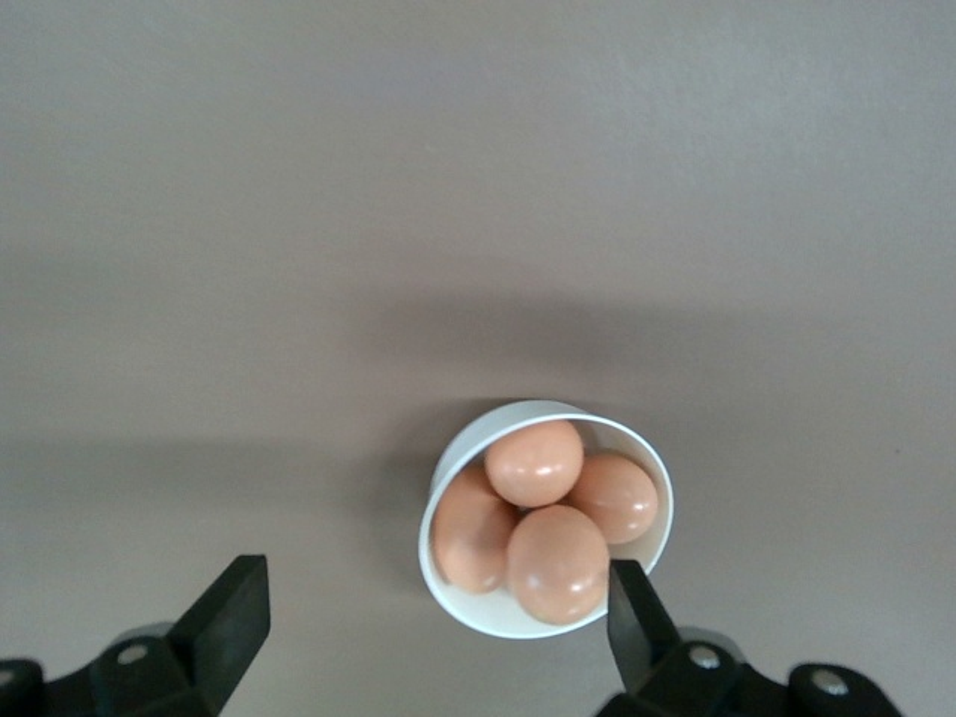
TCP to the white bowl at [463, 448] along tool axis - 9 centimeters
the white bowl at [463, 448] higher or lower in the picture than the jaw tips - higher
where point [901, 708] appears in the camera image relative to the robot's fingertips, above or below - below
